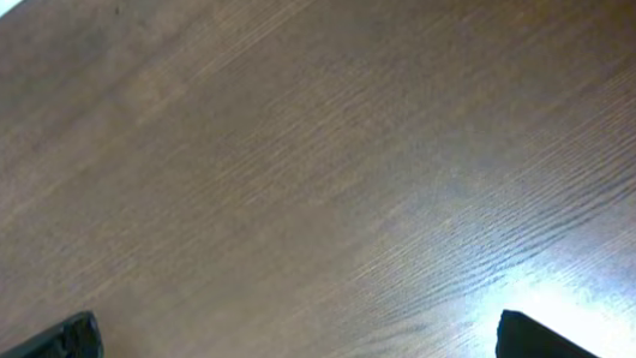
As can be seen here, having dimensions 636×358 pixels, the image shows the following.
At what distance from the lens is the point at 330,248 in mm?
323

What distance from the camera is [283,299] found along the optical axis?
32.3cm

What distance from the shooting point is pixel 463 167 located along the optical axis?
1.062 feet

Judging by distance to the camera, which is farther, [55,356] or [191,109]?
[191,109]

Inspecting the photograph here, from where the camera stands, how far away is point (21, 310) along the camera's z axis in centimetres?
32.0

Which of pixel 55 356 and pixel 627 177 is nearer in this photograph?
pixel 55 356

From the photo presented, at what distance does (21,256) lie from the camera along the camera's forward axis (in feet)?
1.05

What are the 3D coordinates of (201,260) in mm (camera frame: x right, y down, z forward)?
(-99, 69, 322)

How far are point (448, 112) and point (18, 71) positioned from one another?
366 mm

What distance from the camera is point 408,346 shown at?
0.32 m

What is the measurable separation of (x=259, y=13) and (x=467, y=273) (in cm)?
27.2

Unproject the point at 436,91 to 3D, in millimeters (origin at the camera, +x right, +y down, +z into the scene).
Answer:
(95, -70, 323)

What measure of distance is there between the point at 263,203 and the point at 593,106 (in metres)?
0.27

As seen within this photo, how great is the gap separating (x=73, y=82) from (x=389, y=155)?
0.901ft

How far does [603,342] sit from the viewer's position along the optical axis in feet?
1.07

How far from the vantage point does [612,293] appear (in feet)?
1.07

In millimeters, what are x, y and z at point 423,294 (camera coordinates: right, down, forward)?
(86, 95, 324)

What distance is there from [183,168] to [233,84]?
8.2cm

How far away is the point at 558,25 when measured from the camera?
1.063 feet

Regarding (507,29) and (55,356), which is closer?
(55,356)

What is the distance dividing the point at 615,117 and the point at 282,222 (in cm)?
27.7
